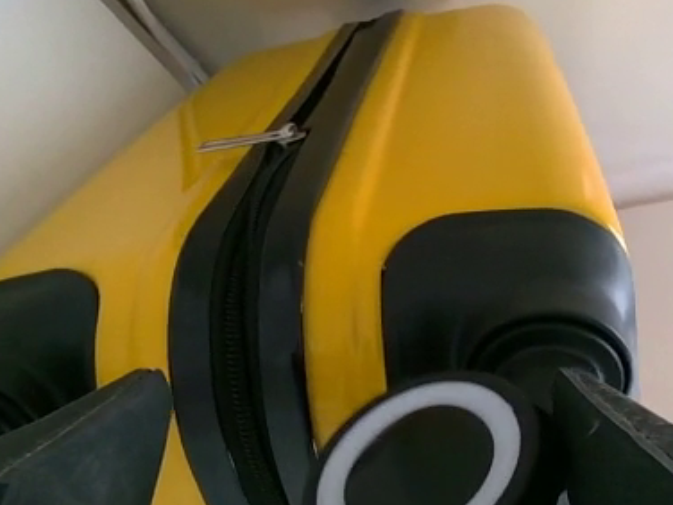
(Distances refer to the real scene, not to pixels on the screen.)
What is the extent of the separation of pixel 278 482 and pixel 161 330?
0.181 ft

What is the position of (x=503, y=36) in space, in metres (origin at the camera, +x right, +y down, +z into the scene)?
(0.082, -0.105, 0.344)

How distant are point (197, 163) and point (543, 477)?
0.208 meters

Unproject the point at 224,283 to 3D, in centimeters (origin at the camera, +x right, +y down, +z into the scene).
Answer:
(-3.2, 0.9, 20.7)

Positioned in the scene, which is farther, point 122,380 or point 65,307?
point 65,307

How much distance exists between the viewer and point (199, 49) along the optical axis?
0.536m

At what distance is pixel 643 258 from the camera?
2.749ft

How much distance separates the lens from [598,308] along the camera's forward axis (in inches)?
7.04

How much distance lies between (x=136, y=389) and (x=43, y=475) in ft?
0.121

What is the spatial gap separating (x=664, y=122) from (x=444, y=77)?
0.484 m

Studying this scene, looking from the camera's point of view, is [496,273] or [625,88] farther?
[625,88]

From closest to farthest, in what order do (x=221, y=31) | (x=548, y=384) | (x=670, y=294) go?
1. (x=548, y=384)
2. (x=221, y=31)
3. (x=670, y=294)

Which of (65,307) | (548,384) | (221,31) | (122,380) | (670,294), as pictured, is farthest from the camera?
(670,294)

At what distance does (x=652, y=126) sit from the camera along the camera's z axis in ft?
2.298

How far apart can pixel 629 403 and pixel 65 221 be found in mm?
229

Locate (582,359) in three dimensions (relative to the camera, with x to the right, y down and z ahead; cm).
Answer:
(6.2, 2.7, 17.0)

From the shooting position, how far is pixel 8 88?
0.304 meters

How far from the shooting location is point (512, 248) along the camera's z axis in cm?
19.6

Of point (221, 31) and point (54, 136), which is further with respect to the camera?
point (221, 31)

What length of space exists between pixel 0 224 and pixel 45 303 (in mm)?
78

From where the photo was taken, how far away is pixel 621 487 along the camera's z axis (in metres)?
0.100

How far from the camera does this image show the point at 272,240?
0.208m

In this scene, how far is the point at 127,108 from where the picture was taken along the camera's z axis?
0.399 m
